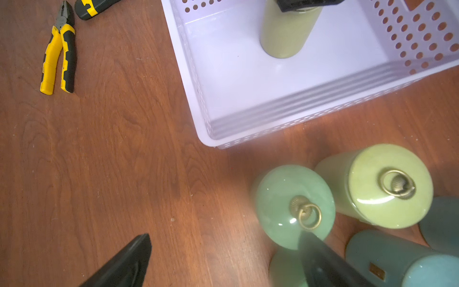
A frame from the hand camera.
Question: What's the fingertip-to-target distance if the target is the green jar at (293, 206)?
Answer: 86 mm.

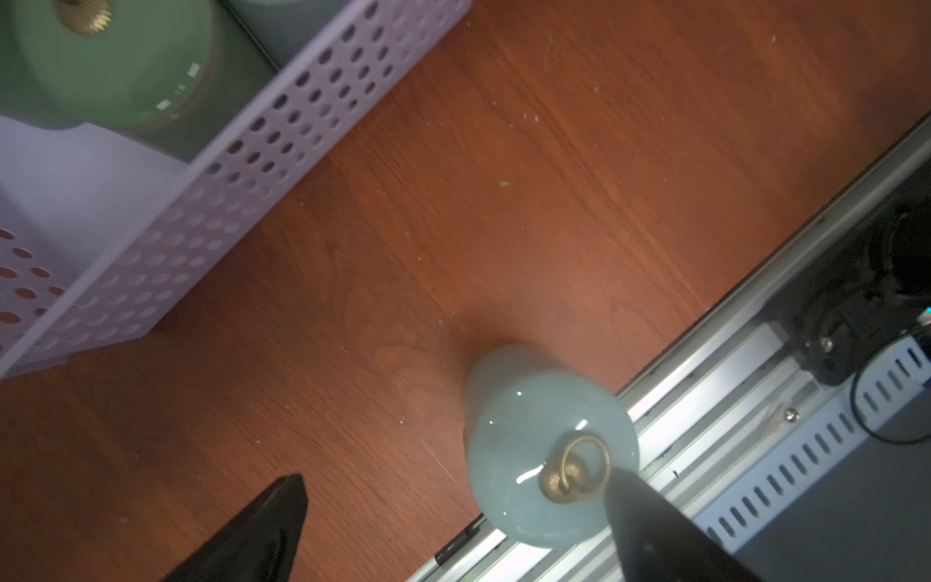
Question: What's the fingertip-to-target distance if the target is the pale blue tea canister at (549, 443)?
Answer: 61 mm.

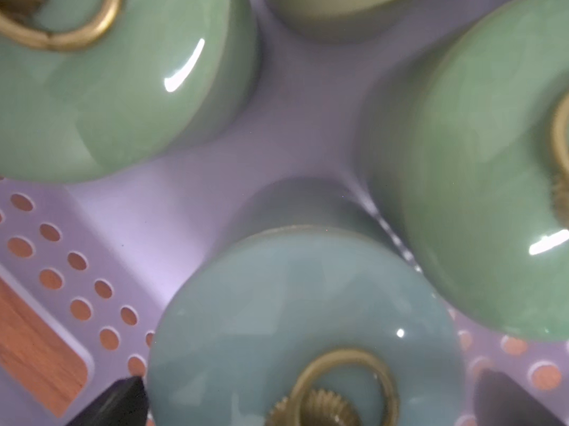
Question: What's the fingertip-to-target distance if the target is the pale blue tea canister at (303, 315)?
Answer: 25 mm.

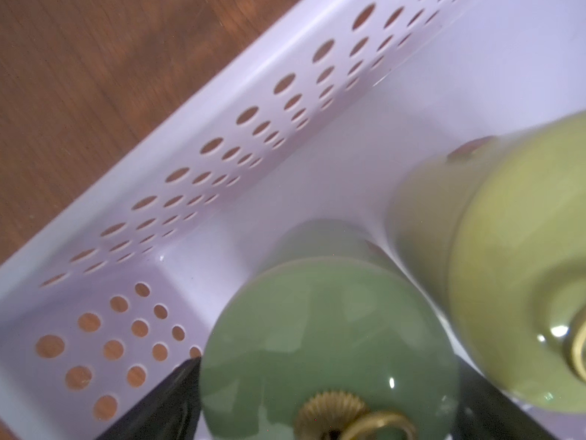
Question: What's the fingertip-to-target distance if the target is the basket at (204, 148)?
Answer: 85 mm.

